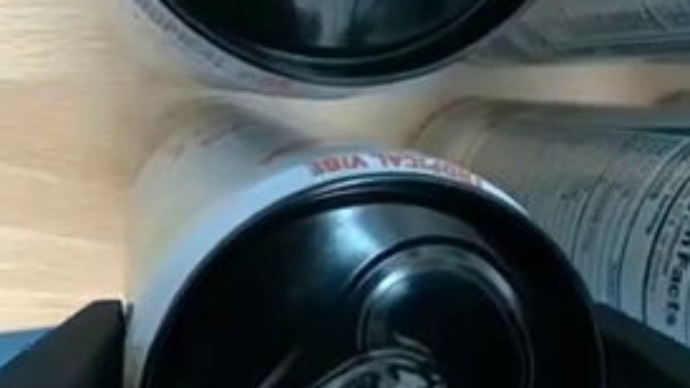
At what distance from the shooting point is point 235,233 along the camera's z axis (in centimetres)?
8.5

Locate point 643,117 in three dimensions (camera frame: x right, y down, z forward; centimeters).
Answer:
(5.9, -1.5, 16.8)

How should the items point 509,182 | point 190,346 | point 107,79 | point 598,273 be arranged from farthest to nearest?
1. point 107,79
2. point 509,182
3. point 598,273
4. point 190,346

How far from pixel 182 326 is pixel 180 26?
3.1 cm

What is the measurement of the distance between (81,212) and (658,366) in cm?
17.9

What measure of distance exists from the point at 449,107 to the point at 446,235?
6.50 inches

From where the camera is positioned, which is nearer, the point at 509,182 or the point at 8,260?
the point at 509,182

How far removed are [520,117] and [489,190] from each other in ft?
0.40

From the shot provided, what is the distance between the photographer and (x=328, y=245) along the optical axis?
0.282 feet

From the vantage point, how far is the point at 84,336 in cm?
8.9

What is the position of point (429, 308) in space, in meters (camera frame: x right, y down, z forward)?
(0.009, 0.012, 0.088)

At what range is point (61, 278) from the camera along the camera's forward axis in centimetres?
23.2

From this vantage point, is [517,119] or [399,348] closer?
[399,348]

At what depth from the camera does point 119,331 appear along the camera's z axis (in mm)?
92

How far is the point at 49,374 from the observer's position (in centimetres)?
7.9

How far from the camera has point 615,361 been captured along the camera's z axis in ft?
0.31

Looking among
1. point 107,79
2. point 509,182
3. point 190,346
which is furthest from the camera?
point 107,79

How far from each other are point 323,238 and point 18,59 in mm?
165

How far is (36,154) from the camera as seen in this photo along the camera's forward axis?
0.22 m

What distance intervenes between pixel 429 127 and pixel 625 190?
0.349 feet

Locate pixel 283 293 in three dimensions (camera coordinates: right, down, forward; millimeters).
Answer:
(-7, 10, 86)

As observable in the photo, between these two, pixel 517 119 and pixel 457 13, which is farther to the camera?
pixel 517 119

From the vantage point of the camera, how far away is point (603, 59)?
0.19 metres
